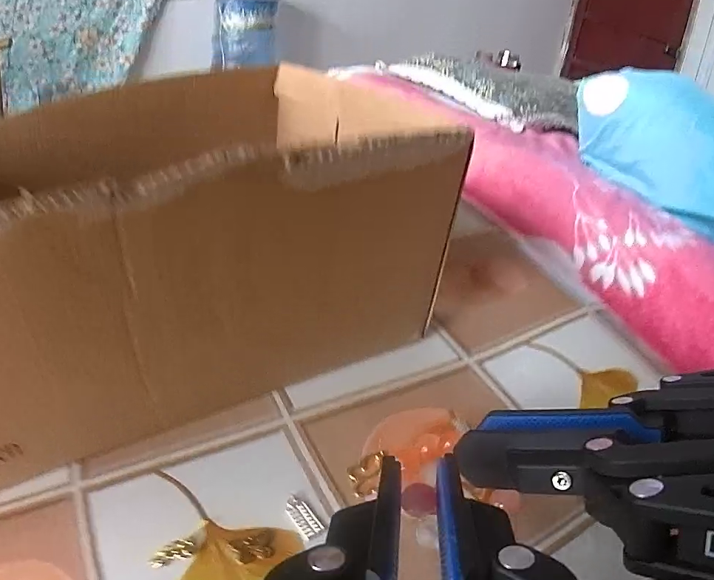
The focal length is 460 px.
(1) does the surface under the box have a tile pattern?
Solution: yes, it does
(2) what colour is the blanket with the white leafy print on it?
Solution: the blanket is pink.
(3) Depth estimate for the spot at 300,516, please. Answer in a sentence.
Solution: From the viewpoint of this photo, the spot at 300,516 is 14.3 centimeters away.
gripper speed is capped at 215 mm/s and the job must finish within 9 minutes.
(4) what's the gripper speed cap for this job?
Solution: the gripper speed is capped at 215 mm/s.
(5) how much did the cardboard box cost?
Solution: i can't tell the price of the box from a photo.
